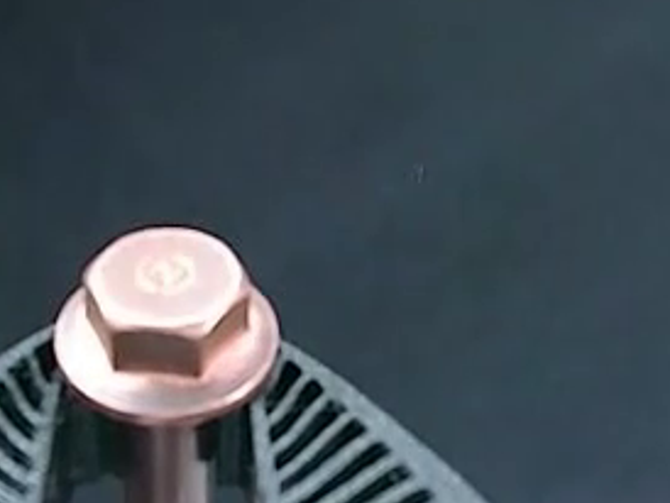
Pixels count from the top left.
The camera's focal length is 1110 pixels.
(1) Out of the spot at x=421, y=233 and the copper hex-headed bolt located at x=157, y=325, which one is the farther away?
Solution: The spot at x=421, y=233.
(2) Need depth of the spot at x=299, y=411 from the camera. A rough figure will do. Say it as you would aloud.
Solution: Eleven centimetres.
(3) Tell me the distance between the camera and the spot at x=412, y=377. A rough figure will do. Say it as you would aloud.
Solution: Thirty-four centimetres.
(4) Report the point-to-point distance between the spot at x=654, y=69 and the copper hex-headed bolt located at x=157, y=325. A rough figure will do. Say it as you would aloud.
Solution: Thirty-nine centimetres.
